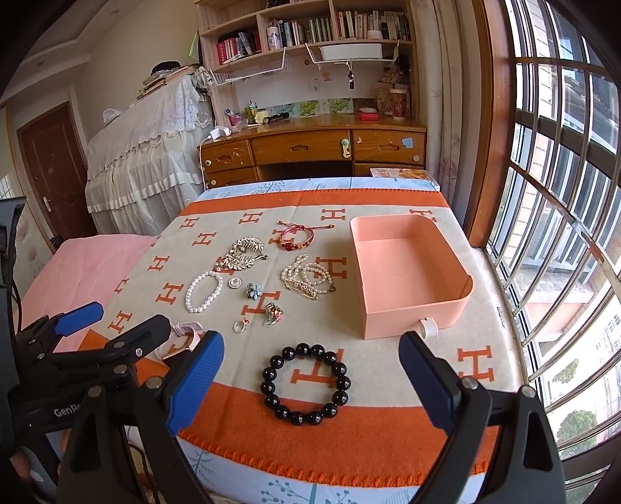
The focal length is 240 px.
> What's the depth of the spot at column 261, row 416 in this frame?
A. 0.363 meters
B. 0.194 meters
B.
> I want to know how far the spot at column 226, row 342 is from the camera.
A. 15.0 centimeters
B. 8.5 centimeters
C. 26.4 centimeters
C.
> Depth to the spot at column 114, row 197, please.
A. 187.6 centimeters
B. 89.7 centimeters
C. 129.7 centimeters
C.
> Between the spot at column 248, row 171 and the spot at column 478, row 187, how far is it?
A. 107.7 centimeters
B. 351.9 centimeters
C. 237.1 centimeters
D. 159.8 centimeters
A.
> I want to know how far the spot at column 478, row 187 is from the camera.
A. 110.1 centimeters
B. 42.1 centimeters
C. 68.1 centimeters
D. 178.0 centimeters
C.
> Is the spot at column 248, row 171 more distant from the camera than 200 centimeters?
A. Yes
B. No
B.
